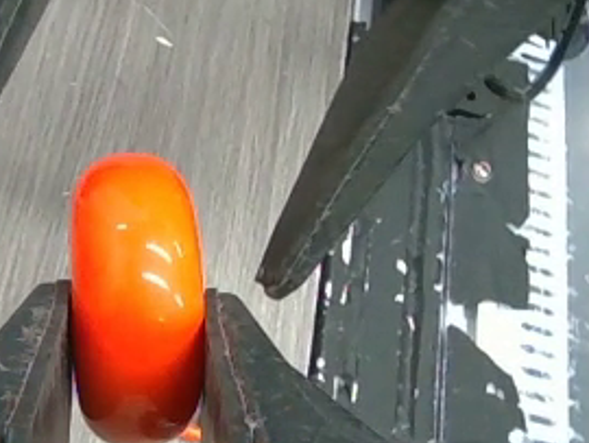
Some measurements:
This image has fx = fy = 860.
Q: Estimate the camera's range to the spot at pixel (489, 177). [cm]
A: around 46.5 centimetres
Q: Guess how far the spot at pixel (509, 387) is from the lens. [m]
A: around 0.424 metres
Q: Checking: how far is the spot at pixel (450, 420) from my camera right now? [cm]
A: around 40.6 centimetres
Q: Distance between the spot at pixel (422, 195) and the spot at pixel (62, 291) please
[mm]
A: around 330 millimetres
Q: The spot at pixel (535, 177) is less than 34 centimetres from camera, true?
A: no
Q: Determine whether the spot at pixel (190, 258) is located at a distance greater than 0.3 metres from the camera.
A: no
